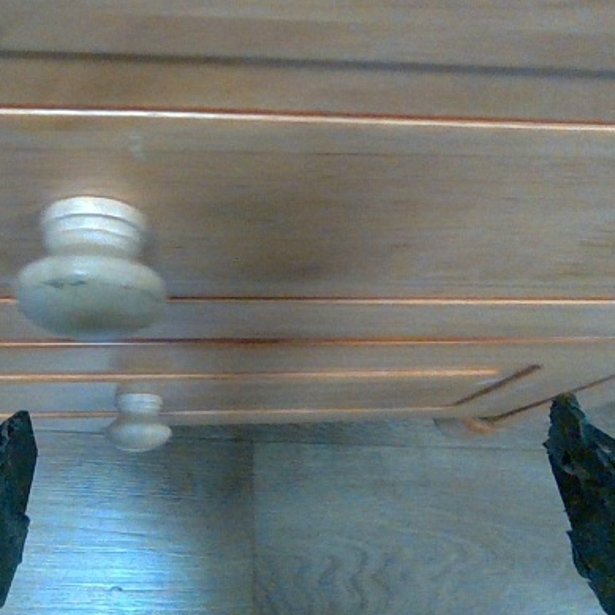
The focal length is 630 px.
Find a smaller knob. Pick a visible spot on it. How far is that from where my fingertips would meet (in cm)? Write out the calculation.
Where the fingertips would meet: at (279, 428), depth ≈ 10.0 cm
Smaller knob: at (136, 430), depth ≈ 23.6 cm
Forward = object depth − fingertip depth = 23.6 − 10.0 = 13.6 cm
Right of the fingertips ≈ -4.3 cm
Down from the fingertips ≈ 3.1 cm
Straight-line distance = √(forward² + right² + down²) = √(13.6² + (-4.3)² + 3.1²) = 14.6 cm
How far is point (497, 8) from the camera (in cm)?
6.9
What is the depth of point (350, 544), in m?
0.404
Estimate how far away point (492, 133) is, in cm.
8.9
